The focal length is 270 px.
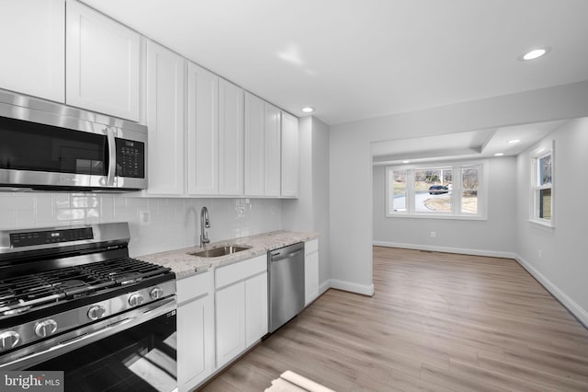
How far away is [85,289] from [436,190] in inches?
292

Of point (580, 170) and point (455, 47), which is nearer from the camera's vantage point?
point (455, 47)

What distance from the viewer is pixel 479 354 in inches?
96.3

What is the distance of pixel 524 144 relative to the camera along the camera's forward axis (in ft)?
16.4

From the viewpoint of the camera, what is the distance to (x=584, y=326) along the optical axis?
2.97 meters

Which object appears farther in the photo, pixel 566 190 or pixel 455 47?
pixel 566 190

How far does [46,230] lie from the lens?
161 centimetres

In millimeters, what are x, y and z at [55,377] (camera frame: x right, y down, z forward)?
(-1031, 785, 1178)

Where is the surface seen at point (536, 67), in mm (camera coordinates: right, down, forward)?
(2129, -1127, 2395)

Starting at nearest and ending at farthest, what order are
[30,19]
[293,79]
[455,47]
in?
[30,19], [455,47], [293,79]

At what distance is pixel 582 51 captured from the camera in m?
2.14

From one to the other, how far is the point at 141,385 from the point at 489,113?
3.95 m

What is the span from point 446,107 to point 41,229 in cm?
396

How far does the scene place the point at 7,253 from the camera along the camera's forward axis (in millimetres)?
1467

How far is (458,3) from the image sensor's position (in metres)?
1.62

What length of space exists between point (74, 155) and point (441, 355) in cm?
317

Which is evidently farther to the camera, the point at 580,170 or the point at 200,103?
the point at 580,170

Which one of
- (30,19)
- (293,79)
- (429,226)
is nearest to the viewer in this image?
(30,19)

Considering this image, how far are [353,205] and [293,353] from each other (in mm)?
2177

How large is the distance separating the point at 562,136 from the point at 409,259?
3.41 meters

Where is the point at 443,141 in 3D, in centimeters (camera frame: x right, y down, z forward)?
(280, -103, 511)

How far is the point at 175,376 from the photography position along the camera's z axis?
1.67m

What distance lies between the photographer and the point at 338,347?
2.56 metres
